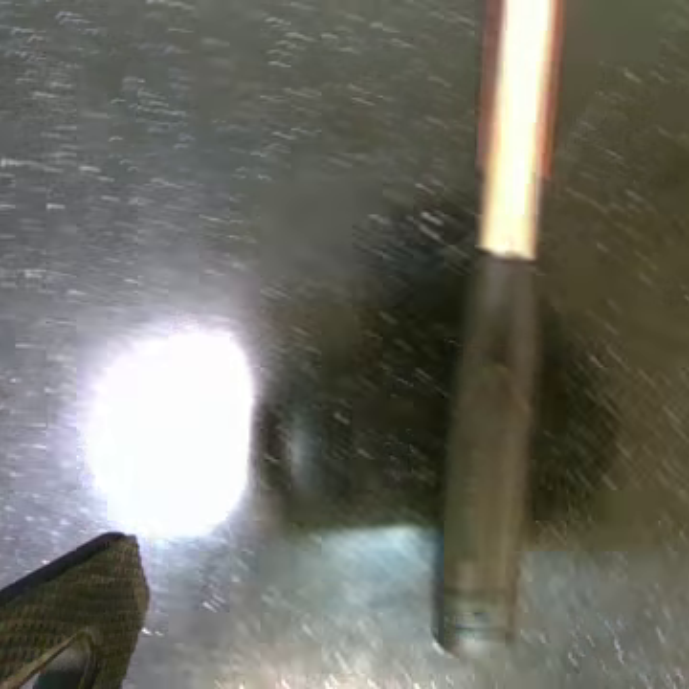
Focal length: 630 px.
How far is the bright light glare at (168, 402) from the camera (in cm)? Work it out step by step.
True size ≈ 4.5 cm
Opposite edges: (160, 538), (173, 328)
Size in pixels = √((173 - 160)² + (538 - 328)²) = 210 px
Distance from the camera = focal length · true size / size in pixels = 630 · 4.5 / 210 = 13.5 cm
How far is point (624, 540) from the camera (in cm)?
13.6
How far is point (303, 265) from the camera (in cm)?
12.7
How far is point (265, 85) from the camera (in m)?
0.123
